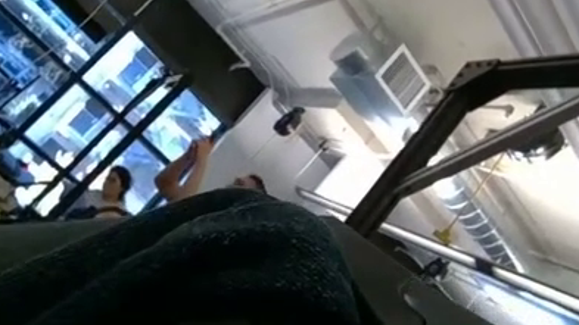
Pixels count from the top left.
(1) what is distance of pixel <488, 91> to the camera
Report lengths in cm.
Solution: 67.0 cm or so.
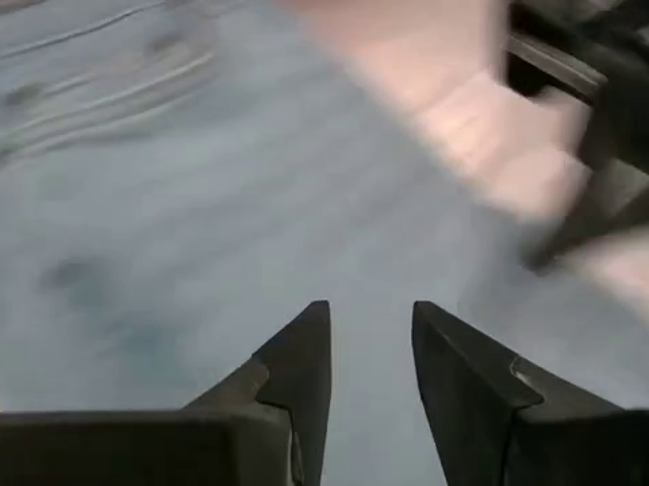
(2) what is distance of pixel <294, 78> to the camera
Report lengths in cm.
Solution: 34.0 cm or so.
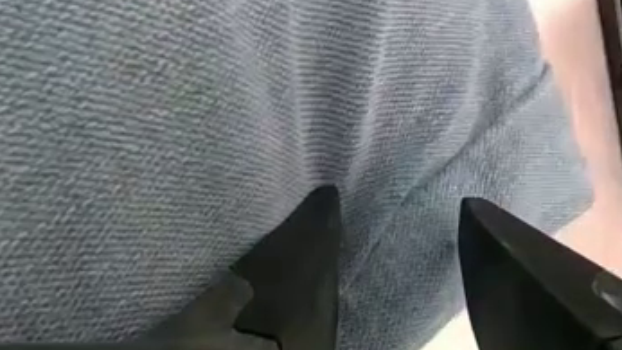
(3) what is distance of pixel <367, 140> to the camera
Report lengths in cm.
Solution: 11.2 cm or so.
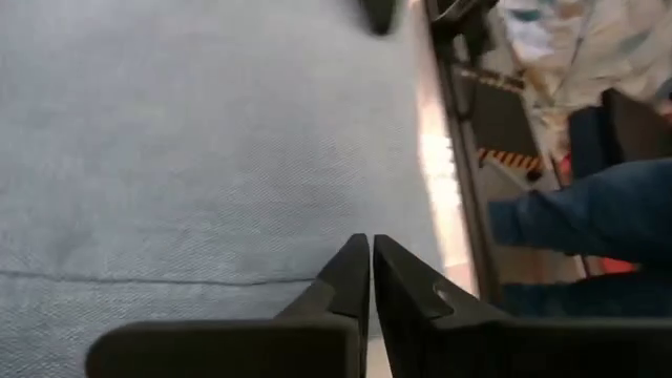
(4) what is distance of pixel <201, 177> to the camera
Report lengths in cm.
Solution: 13.6 cm or so.
